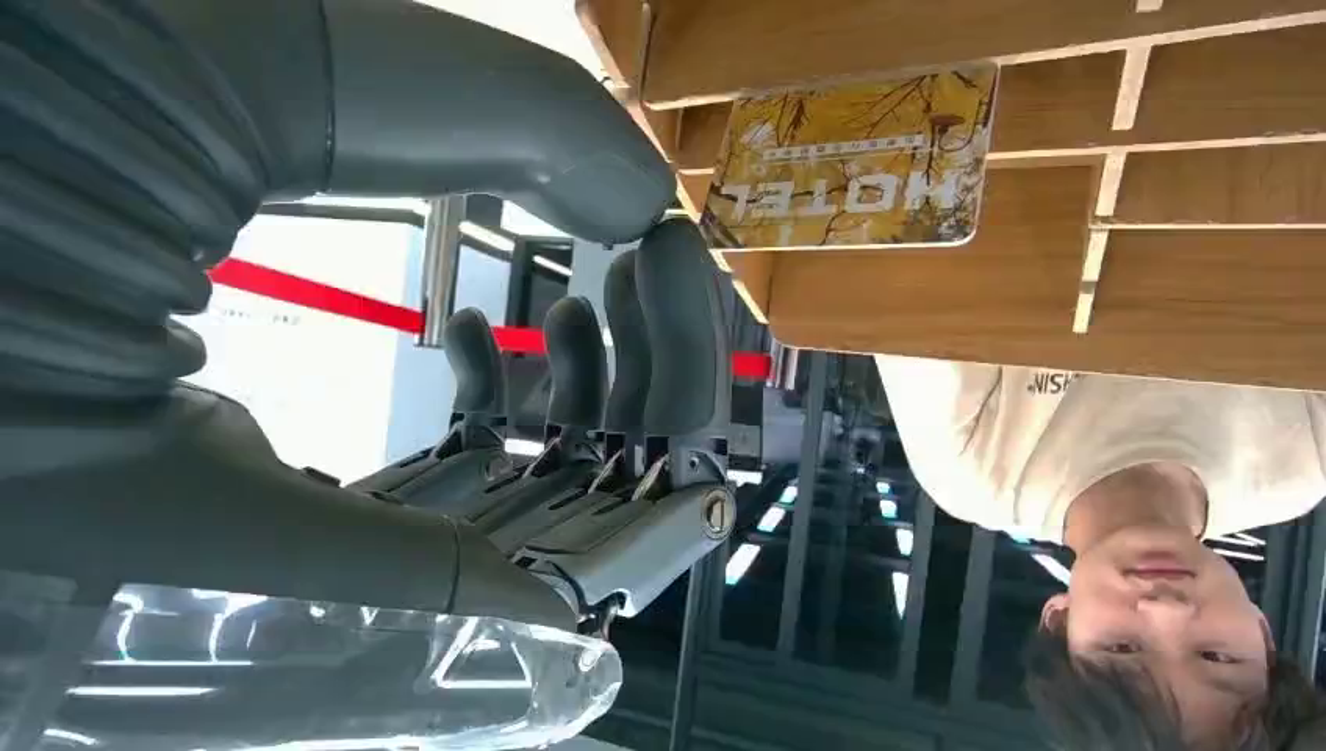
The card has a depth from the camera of 13 cm.
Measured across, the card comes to 5 cm.
